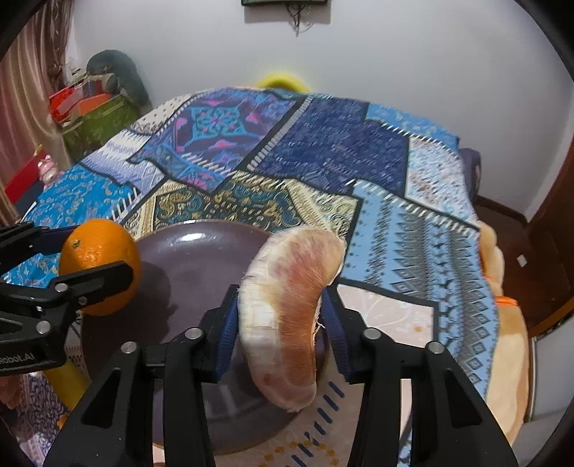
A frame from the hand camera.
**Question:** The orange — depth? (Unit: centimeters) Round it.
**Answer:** 10 centimeters.

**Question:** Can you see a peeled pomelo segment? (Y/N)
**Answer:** Y.

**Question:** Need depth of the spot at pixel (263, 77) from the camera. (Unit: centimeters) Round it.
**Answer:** 94 centimeters.

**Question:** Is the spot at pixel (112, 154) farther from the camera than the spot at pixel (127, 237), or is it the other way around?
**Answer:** The spot at pixel (112, 154).

